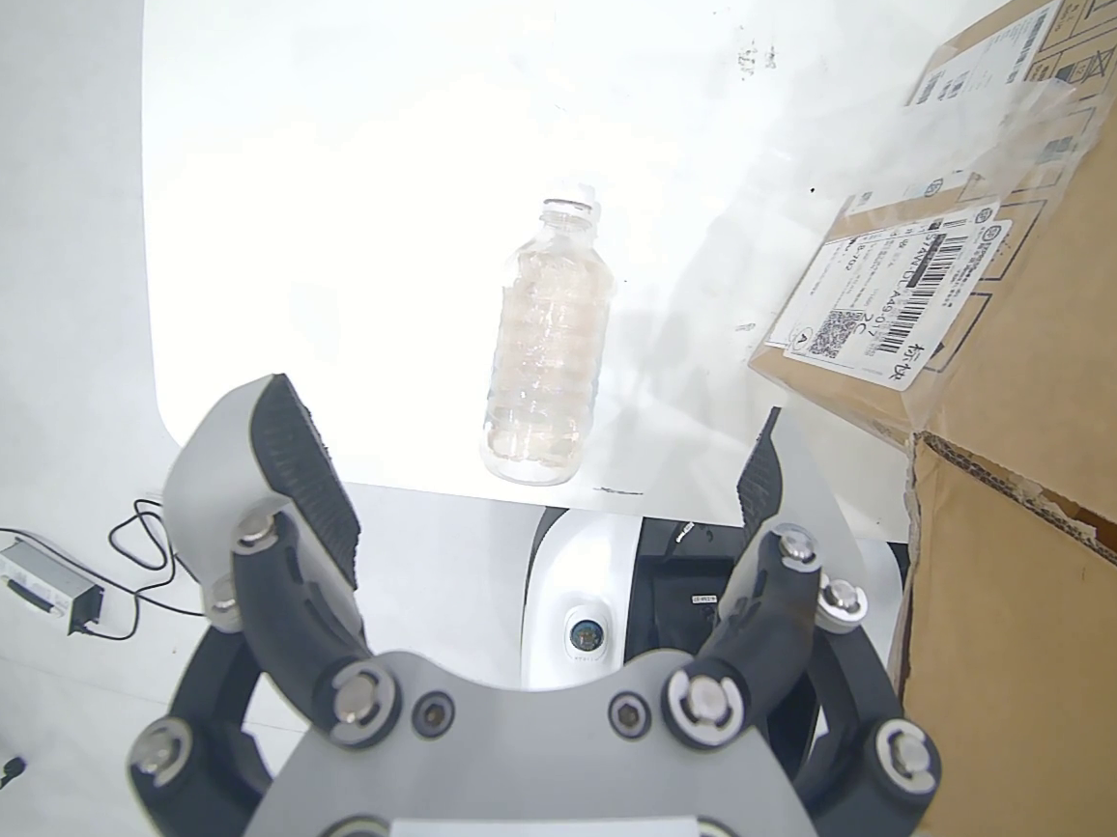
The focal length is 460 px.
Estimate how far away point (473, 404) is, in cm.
33.4
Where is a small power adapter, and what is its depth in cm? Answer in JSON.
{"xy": [48, 585], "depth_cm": 105.1}
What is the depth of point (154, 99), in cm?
30.1
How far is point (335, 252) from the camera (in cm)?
31.7
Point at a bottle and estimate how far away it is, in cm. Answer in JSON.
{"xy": [556, 288], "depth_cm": 27.0}
